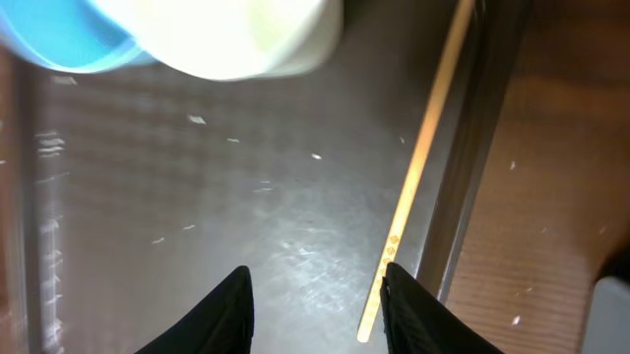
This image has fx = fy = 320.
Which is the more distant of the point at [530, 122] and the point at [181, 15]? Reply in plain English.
Looking at the point at [530, 122] and the point at [181, 15], the one further back is the point at [530, 122].

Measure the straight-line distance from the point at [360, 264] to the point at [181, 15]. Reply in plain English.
A string stretched from the point at [360, 264] to the point at [181, 15] would measure 0.157 m.

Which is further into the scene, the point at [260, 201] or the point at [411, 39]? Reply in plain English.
Of the point at [260, 201] and the point at [411, 39], the one with the larger depth is the point at [260, 201].

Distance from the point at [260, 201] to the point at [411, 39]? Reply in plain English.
The Euclidean distance from the point at [411, 39] to the point at [260, 201] measures 0.127 m.

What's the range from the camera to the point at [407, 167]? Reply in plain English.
In this image, the depth of the point at [407, 167] is roughly 0.178 m.

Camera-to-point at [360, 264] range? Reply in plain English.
Seen from the camera, the point at [360, 264] lies at a depth of 0.194 m.

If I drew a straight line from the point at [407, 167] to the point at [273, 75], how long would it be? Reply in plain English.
The 3D distance between the point at [407, 167] and the point at [273, 75] comes to 0.093 m.

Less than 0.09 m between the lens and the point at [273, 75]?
No

